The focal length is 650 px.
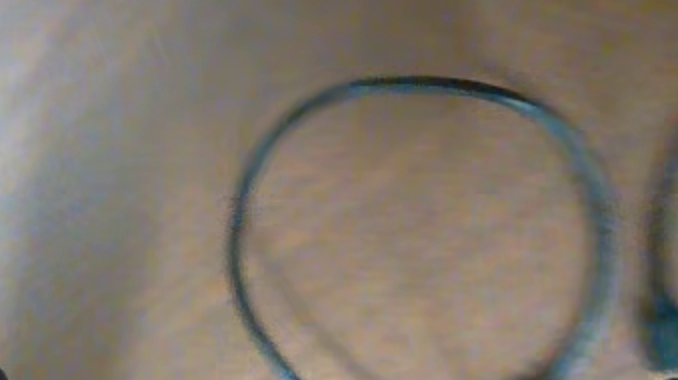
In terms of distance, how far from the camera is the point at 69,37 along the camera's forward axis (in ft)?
1.25

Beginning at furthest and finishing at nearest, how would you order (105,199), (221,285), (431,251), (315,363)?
(105,199)
(221,285)
(315,363)
(431,251)

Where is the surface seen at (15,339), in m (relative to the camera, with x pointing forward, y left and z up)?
(0.404, 0.201, -0.092)

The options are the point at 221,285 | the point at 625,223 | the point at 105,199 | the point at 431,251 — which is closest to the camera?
the point at 625,223

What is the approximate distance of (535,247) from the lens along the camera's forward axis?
249 millimetres

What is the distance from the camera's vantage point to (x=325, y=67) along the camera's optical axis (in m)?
0.29

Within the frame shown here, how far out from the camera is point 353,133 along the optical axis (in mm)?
287

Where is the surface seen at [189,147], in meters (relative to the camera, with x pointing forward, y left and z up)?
(0.335, 0.077, 0.022)

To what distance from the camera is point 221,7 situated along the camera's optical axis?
12.77 inches

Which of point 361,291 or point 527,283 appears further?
point 361,291

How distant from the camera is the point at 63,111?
383 millimetres

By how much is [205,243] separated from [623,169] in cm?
19.8

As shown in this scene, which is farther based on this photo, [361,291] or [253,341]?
[253,341]

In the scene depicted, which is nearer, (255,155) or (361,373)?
(361,373)

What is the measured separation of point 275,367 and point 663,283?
17.2cm

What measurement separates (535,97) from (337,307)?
0.407 ft

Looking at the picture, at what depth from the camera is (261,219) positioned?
31.2 cm

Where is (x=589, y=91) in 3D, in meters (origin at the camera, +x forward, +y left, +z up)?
(0.239, -0.093, 0.037)

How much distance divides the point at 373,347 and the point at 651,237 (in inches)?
4.77

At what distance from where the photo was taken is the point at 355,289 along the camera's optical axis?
287 mm

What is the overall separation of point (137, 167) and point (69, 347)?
11.7 cm

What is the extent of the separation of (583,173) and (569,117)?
22 millimetres

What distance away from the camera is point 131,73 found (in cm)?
35.5
